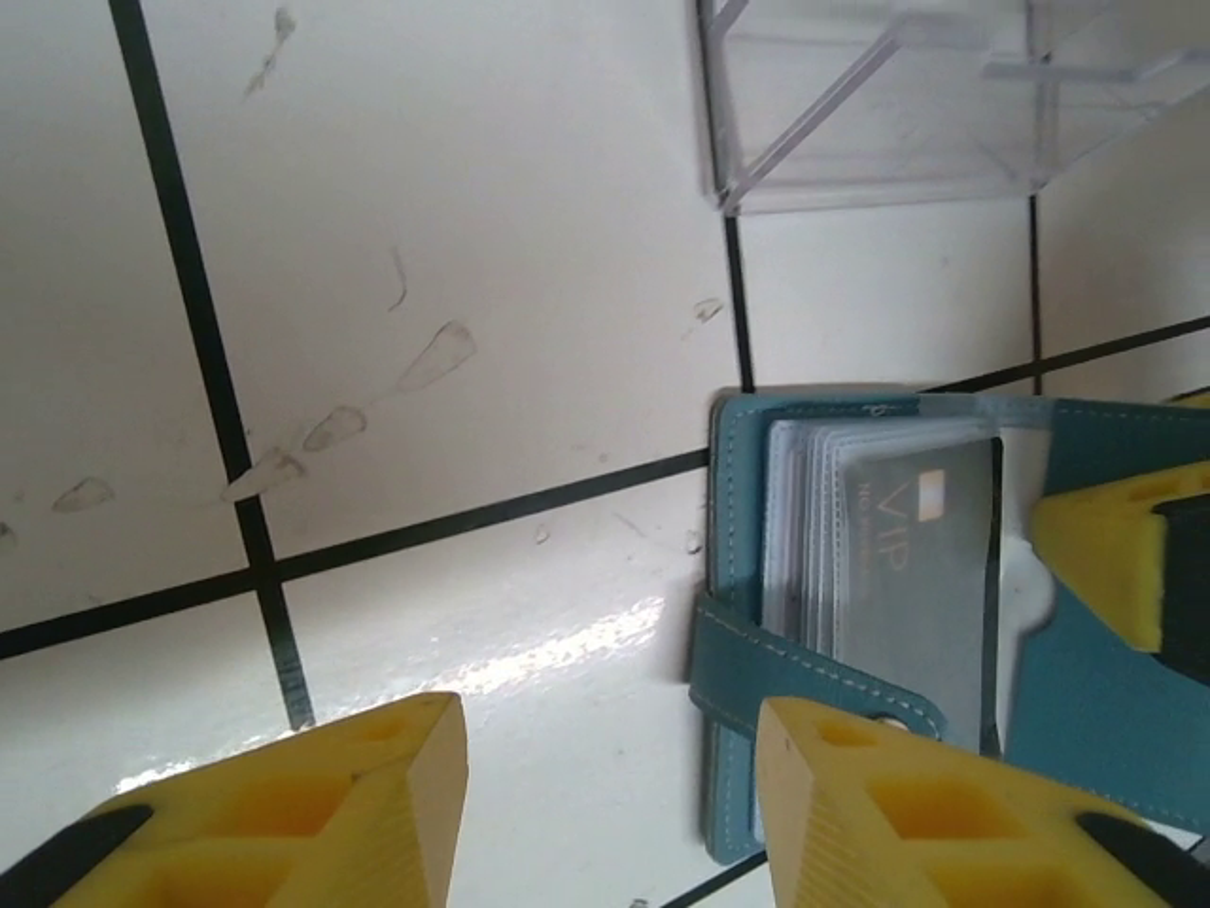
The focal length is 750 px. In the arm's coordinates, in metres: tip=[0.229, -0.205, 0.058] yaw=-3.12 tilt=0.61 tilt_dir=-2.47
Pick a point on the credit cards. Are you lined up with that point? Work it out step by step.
Credit cards: at (887, 568)
Where the gripper would land if lowered straight down: (476, 619)
Offset right in the image ≈ 0.090 m
Offset up in the image ≈ 0.002 m
Image right, in the arm's axes = (cos(yaw), sin(yaw)) = (cos(-3.12), sin(-3.12)) = (-1.000, -0.022)
Image up, in the arm's axes = (-sin(yaw), cos(yaw)) = (0.022, -1.000)
Move = offset right * image right + offset up * image up = 0.090 * (-1.000, -0.022) + 0.002 * (0.022, -1.000) = (-0.090, -0.004) m
Goal = tip + move = (0.229, -0.205) + (-0.090, -0.004) = (0.139, -0.209) m
Length of the move = sqrt((-0.090)^2 + (-0.004)^2) = 0.090 m
Lined up (within 0.02 m)? 0.090 >= 0.02, so no
